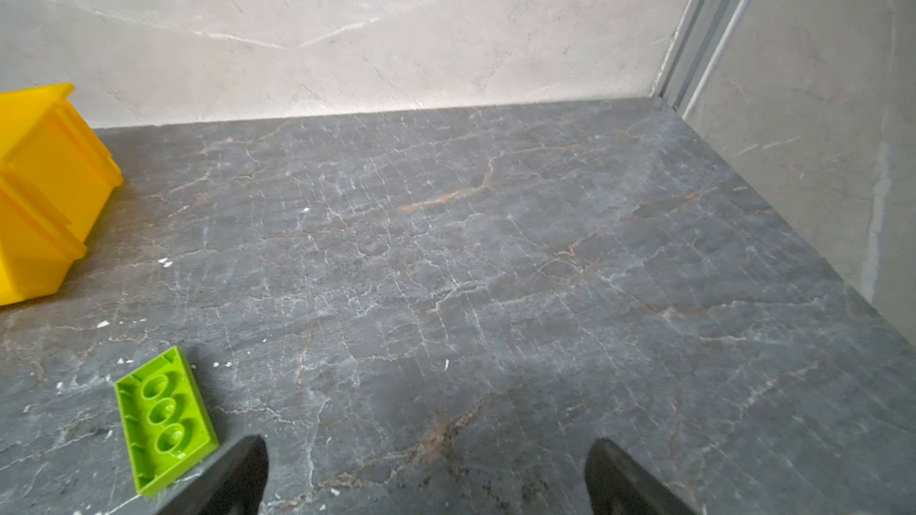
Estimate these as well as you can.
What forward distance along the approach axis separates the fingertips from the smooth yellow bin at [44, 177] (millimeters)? 183mm
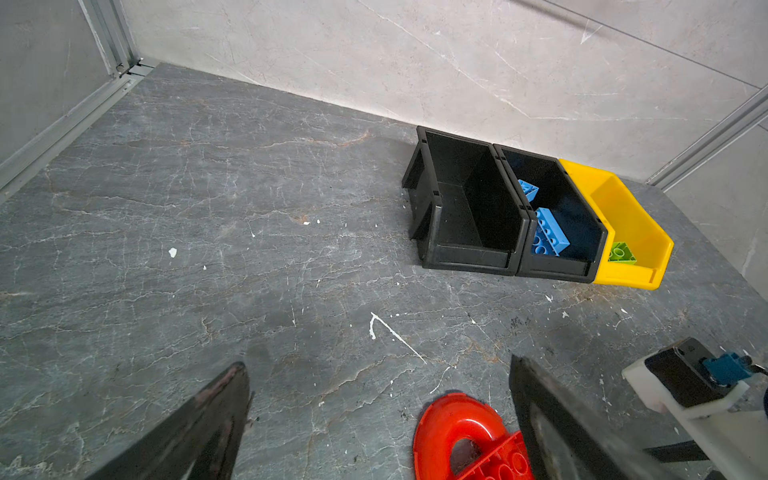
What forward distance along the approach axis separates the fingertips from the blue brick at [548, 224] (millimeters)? 292mm
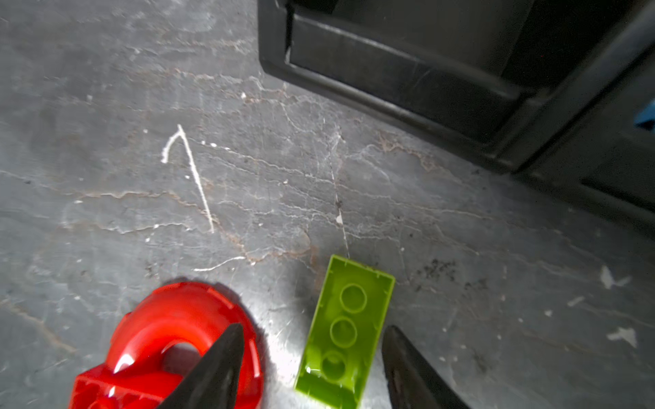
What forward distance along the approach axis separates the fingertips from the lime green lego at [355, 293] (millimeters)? 21mm
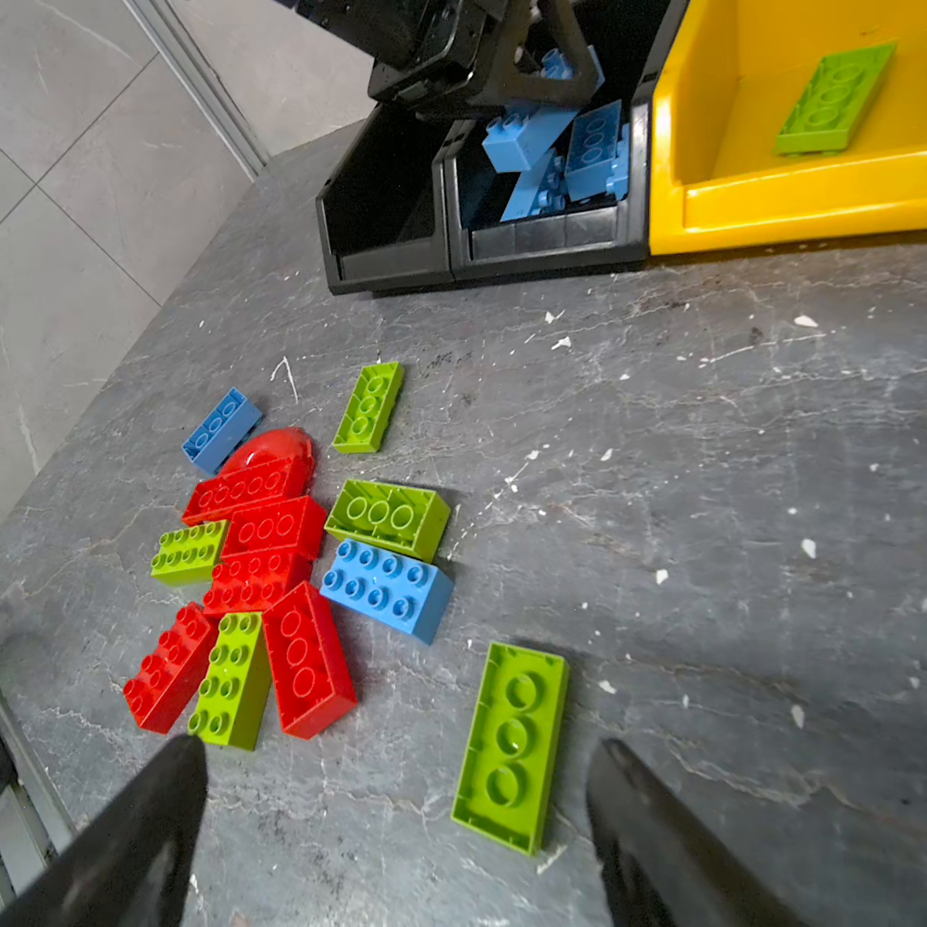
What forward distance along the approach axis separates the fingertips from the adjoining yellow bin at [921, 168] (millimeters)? 163mm
